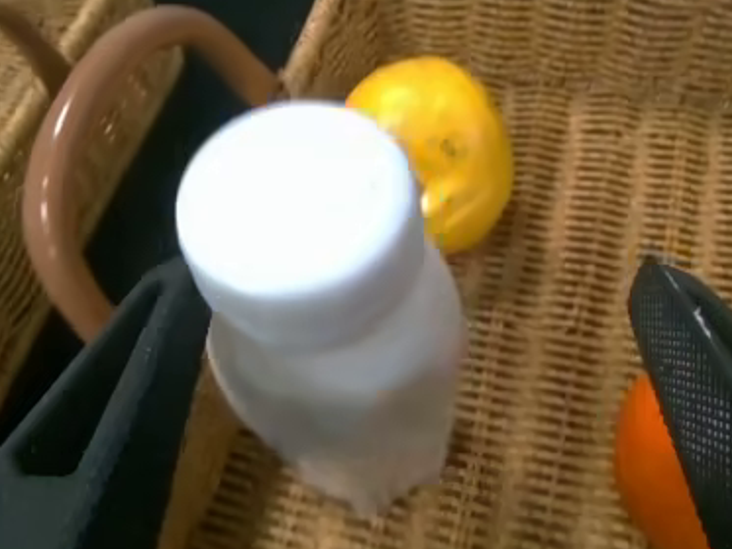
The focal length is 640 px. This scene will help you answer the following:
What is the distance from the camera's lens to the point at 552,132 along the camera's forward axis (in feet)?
0.96

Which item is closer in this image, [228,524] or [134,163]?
[228,524]

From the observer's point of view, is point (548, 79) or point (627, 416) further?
point (548, 79)

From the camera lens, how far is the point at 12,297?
0.835 feet

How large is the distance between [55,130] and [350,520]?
155 mm

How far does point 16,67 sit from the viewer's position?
352mm

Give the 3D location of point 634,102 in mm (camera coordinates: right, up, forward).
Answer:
(122, 78, 292)

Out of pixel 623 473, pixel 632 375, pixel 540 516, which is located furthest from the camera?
pixel 632 375

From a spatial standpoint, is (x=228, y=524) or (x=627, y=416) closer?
(x=627, y=416)

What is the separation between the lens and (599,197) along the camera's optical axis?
0.27m

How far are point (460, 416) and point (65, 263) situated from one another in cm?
14.5

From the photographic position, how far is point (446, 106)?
0.22 m

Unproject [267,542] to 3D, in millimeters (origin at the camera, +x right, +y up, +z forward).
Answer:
(-35, -95, 220)

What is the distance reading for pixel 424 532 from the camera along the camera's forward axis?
0.22m

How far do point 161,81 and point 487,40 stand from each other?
0.16 metres

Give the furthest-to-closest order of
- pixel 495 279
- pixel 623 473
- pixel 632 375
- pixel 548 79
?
pixel 548 79 → pixel 495 279 → pixel 632 375 → pixel 623 473

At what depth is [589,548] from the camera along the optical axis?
207mm

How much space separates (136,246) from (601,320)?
0.20 metres

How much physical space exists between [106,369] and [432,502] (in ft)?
0.51

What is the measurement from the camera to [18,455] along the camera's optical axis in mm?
79

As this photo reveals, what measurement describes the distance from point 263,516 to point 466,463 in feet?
0.25

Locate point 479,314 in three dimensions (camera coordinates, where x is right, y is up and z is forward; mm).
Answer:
(46, -16, 254)

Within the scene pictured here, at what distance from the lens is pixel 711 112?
0.934 feet
